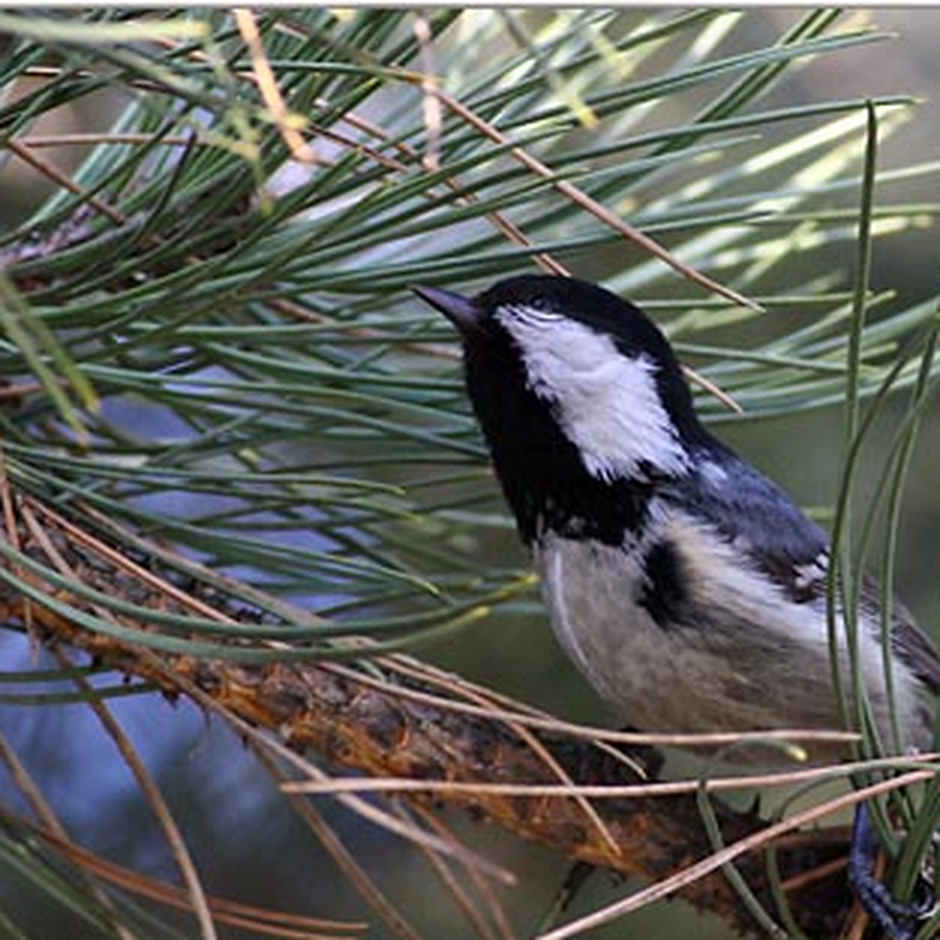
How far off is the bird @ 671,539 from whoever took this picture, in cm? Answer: approximately 31.4 cm
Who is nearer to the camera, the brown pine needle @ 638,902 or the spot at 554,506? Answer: the brown pine needle @ 638,902
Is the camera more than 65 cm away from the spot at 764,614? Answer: no
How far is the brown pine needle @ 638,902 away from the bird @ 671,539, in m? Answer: approximately 0.078 m
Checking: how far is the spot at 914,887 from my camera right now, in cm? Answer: approximately 25.9 cm
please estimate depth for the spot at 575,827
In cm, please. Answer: approximately 27.4 cm
